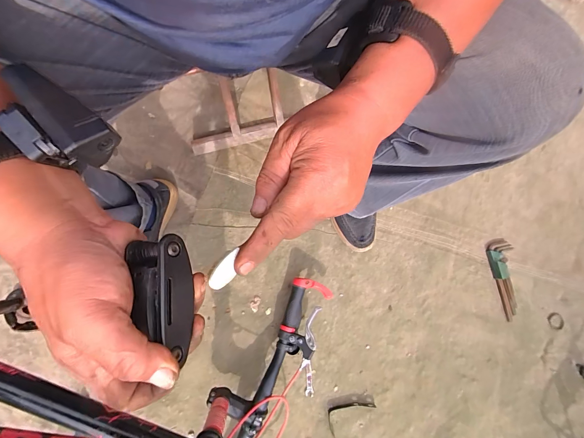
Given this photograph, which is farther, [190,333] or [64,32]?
[64,32]

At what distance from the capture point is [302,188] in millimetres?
192

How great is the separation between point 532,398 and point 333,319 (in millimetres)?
439

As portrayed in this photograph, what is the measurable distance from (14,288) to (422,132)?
0.87 meters

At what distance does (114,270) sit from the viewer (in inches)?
6.89

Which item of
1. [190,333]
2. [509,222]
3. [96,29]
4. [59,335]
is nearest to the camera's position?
[59,335]

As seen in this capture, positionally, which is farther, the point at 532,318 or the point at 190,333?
the point at 532,318

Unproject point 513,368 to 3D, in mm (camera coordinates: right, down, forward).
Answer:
(475, 321, 622)

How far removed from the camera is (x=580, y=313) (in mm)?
630

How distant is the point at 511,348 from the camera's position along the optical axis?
2.054ft

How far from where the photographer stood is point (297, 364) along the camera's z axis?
2.087 ft

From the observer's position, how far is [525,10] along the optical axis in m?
0.27

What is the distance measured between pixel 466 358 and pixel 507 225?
1.076 ft

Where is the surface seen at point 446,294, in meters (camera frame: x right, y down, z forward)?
(0.352, 0.171, 0.659)

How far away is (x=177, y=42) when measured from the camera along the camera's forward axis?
27.7 centimetres

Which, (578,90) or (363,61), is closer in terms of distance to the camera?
(363,61)

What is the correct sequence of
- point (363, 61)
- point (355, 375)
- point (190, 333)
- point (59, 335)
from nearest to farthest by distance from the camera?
point (59, 335), point (190, 333), point (363, 61), point (355, 375)

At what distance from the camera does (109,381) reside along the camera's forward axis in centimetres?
18.3

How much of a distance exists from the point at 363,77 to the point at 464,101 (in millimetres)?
133

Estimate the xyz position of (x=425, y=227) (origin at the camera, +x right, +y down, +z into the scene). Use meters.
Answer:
(0.321, 0.020, 0.698)

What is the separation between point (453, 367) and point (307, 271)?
37.3 centimetres

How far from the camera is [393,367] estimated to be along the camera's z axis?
63.9 centimetres

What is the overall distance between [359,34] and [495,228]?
2.103ft
